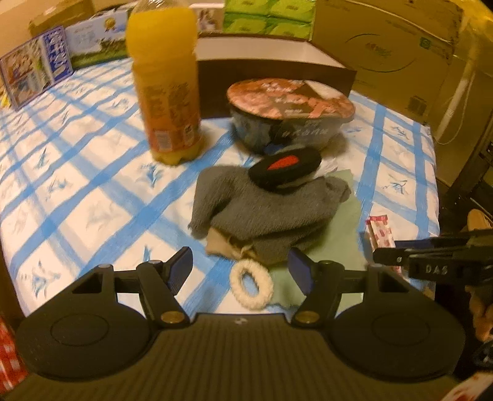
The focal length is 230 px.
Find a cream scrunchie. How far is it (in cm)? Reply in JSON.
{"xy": [257, 302], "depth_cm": 19.9}
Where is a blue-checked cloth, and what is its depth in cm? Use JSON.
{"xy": [86, 196], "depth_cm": 27.8}
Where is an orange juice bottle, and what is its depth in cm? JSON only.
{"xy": [161, 28], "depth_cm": 18.7}
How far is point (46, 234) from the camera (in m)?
0.229
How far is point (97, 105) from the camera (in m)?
0.441
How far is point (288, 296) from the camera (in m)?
0.207
